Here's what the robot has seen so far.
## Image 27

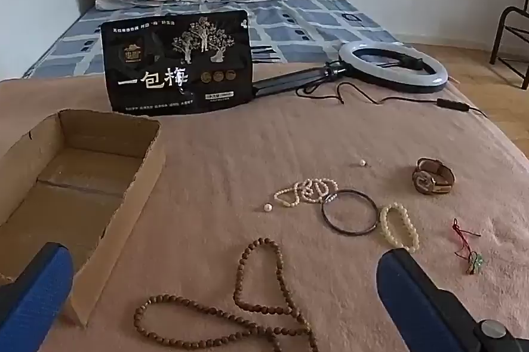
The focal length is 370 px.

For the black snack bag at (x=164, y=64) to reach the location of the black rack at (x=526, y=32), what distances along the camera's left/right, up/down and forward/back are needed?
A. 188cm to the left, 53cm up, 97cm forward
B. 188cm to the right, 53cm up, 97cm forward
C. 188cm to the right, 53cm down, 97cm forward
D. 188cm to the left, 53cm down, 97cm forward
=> B. 188cm to the right, 53cm up, 97cm forward
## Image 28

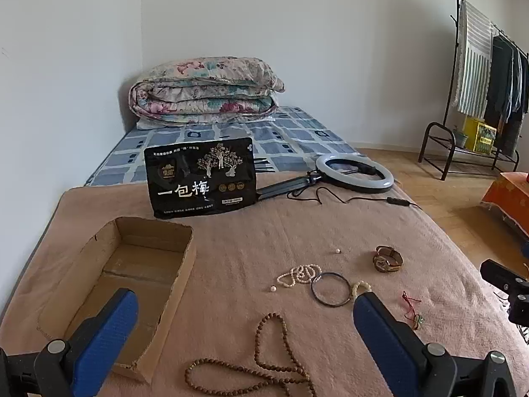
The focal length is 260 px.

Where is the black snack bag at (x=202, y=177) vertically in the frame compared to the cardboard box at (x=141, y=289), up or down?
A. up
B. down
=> A. up
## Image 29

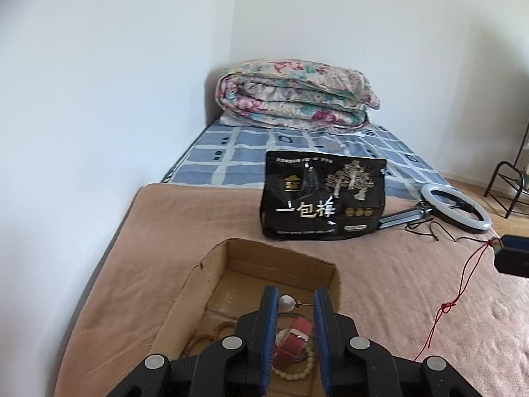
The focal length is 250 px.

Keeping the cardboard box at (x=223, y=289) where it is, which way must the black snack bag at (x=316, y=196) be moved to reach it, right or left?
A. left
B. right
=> A. left
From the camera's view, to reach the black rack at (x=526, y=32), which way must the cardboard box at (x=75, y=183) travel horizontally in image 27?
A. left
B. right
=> B. right
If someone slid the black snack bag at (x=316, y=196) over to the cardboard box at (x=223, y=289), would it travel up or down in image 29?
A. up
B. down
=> B. down
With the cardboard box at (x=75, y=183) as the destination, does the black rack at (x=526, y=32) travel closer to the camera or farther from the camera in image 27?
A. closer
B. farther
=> A. closer
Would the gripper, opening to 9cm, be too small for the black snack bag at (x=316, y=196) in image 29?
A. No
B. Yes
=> B. Yes
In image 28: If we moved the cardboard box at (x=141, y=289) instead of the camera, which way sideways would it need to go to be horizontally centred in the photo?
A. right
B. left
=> A. right
